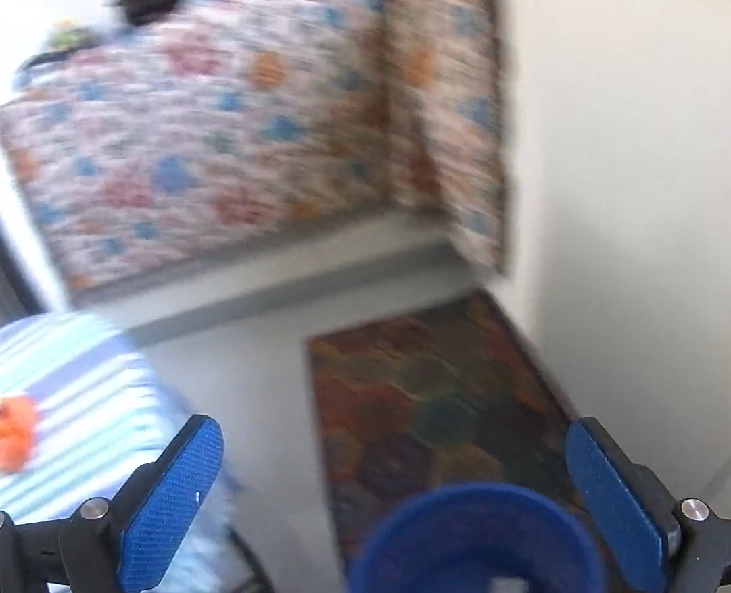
<question>Looking at this photo, is the dark hexagon-patterned rug located at (435, 382) or the blue trash bin located at (387, 537) farther from where the picture was taken?
A. the blue trash bin B. the dark hexagon-patterned rug</question>
<answer>B</answer>
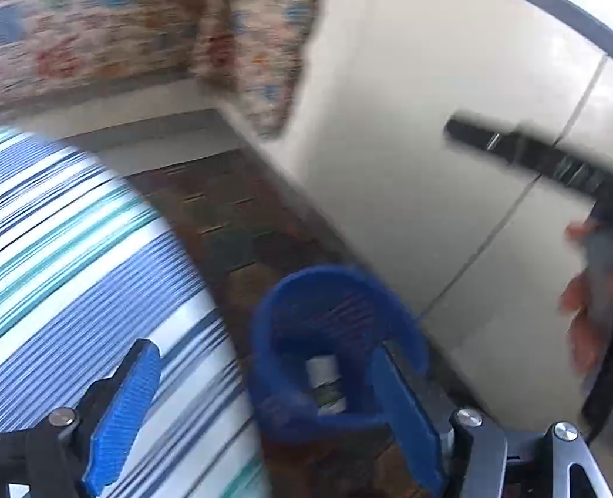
<question>Looking at this photo, is the point at (189, 397) or the white cabinet wall located at (447, 87) farther from where the picture was taken?
A. the point at (189, 397) B. the white cabinet wall located at (447, 87)</question>
<answer>B</answer>
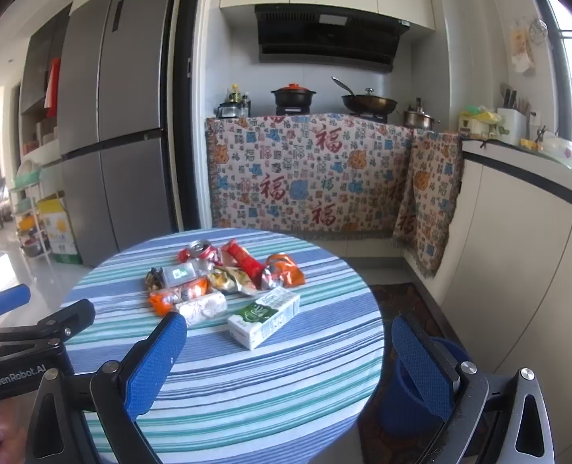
<question>Looking at this photo, is the wrappers located at (226, 278) or the point at (319, 97) farther from where the picture was taken?
A. the wrappers located at (226, 278) B. the point at (319, 97)</question>
<answer>B</answer>
